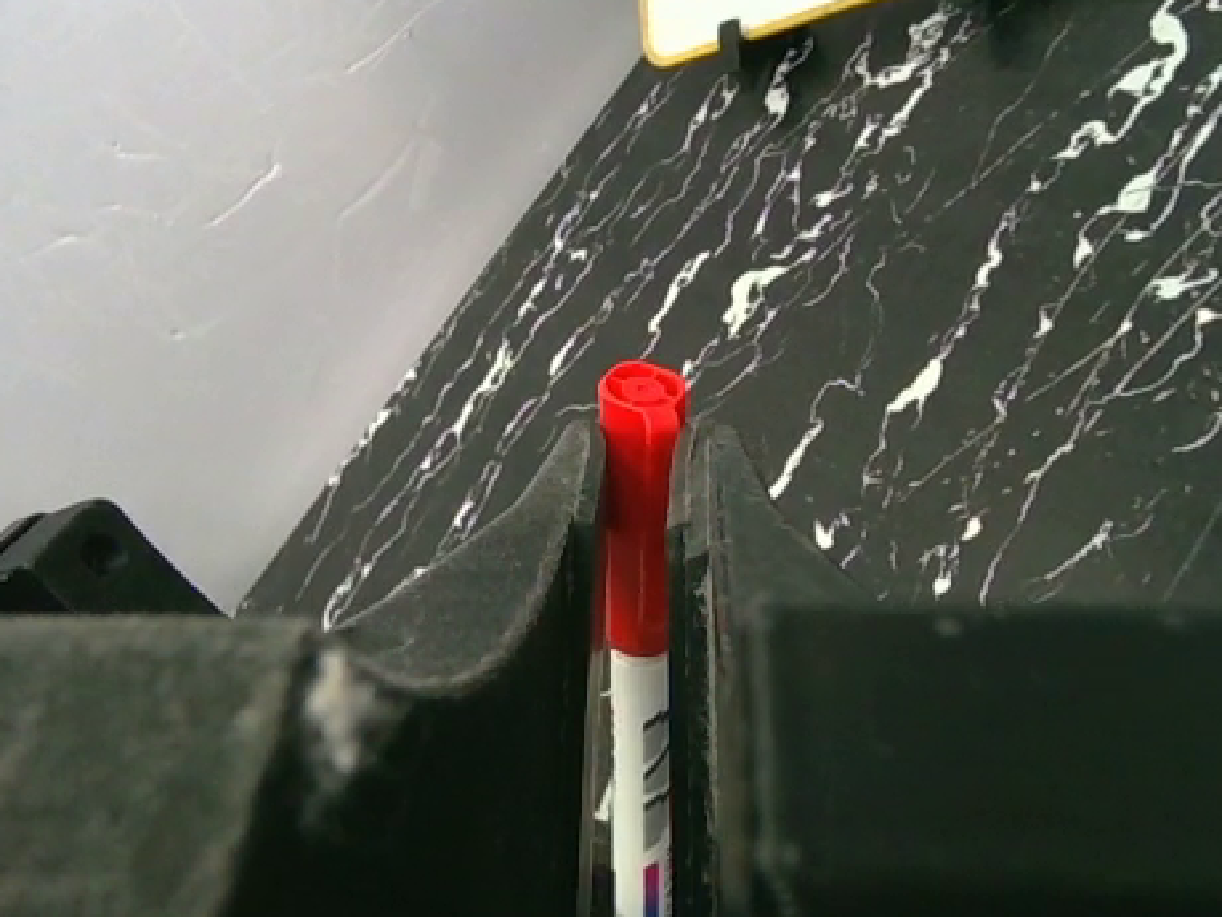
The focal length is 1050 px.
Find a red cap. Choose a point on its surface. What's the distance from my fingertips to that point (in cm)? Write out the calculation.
Where the fingertips would meet: pixel (651, 444), depth ≈ 14.9 cm
Red cap: pixel (644, 397), depth ≈ 14.1 cm
Ahead = object depth − fingertip depth = 14.1 − 14.9 = -0.8 cm
Right of the fingertips ≈ -0.1 cm
Down from the fingertips ≈ -0.7 cm
Distance = √(ahead² + right² + down²) = √((-0.8)² + (-0.1)² + (-0.7)²) = 1.1 cm
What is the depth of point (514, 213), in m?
0.721
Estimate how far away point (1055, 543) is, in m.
0.338
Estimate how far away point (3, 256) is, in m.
0.584
